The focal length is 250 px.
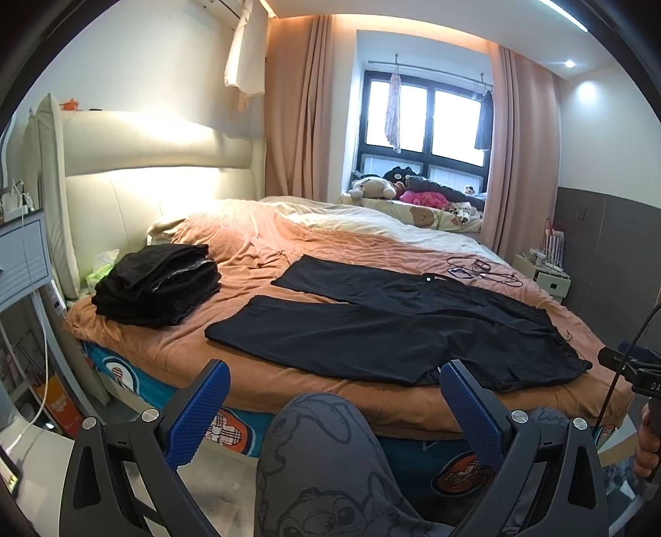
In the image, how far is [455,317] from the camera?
1.824ft

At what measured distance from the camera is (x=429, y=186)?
6.244ft

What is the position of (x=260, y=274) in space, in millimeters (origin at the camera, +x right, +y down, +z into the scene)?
(-230, -29, 778)

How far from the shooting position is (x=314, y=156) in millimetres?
1573

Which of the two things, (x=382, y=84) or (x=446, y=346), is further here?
(x=382, y=84)

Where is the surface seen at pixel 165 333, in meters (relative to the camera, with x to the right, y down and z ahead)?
(-0.332, 0.100, 0.414)

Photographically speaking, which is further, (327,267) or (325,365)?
(327,267)

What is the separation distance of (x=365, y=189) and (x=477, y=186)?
4.610 feet

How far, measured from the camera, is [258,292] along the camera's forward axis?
65.9 cm

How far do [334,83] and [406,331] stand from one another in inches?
66.00

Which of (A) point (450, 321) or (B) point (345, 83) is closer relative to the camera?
(A) point (450, 321)

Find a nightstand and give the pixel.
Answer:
(23, 256)

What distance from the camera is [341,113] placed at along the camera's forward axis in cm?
140.2

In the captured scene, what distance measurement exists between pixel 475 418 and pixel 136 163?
1232mm

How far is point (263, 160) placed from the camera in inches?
66.78

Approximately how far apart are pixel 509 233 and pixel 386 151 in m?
1.499

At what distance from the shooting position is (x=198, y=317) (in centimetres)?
50.3

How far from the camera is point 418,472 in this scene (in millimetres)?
335
